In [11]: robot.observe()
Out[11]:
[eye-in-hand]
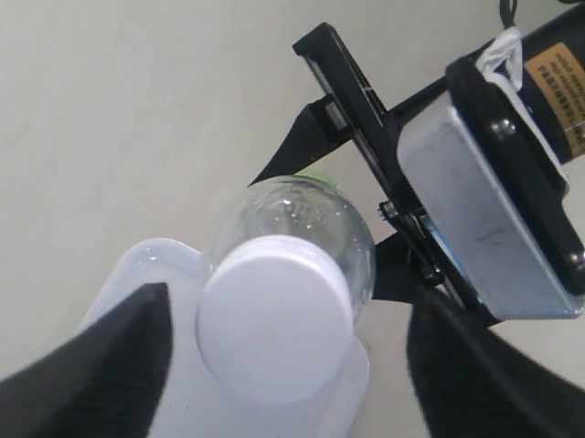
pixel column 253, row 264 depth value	10.5 cm.
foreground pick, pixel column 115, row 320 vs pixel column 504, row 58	Pixel column 115, row 320.
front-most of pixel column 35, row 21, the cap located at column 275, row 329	The cap located at column 275, row 329.
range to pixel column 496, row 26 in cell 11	38.1 cm.
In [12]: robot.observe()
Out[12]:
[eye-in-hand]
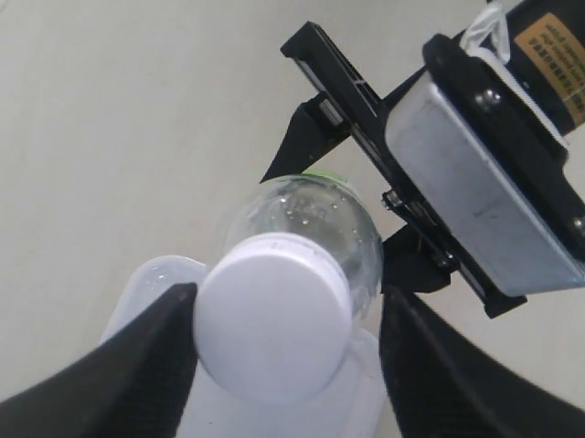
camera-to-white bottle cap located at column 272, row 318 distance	10.6 cm.
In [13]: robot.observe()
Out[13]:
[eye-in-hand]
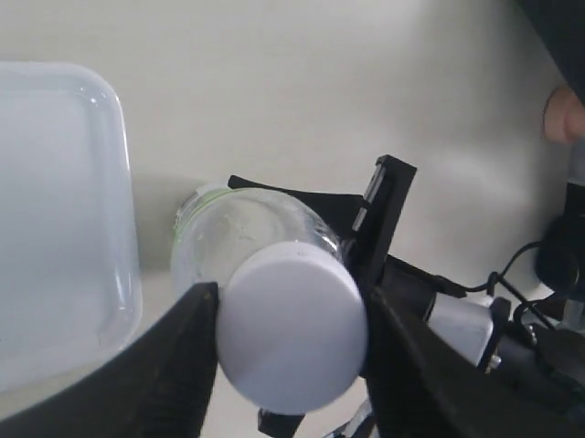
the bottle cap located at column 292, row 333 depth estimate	9.8 cm.
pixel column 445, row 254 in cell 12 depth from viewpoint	20.3 cm.
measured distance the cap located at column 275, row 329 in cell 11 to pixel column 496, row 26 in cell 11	37.1 cm.
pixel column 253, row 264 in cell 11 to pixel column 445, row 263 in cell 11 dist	12.5 cm.
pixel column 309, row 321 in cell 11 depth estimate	10.6 cm.
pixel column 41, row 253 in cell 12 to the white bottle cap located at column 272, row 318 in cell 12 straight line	27.6 cm.
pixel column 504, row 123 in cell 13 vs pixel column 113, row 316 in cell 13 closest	Pixel column 113, row 316 in cell 13.
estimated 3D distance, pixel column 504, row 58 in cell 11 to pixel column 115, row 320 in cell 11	14.7 cm.
